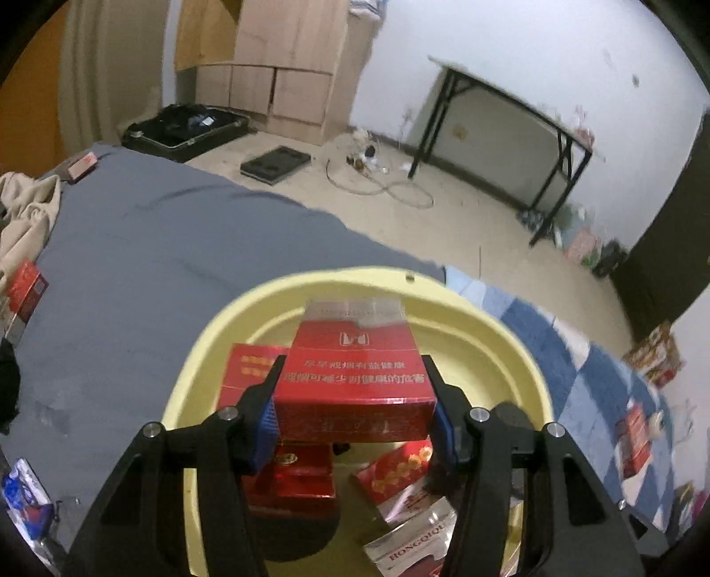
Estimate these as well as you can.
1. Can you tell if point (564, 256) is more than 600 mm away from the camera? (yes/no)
Yes.
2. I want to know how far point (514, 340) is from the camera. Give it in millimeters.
~189 mm.
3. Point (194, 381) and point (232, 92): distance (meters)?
~1.981 m.
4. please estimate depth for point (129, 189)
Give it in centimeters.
~24.8 cm.
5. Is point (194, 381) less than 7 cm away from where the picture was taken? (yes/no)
No.
